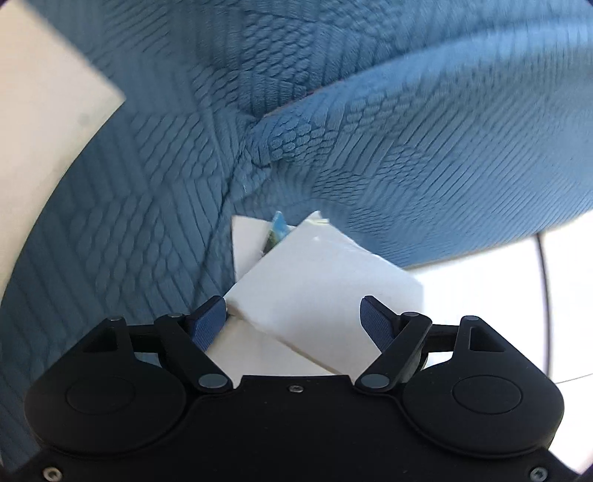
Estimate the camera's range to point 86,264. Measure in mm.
approximately 112 mm
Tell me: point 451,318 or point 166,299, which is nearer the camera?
point 166,299
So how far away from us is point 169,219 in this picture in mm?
approximately 161 mm
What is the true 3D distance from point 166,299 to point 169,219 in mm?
approximately 50 mm
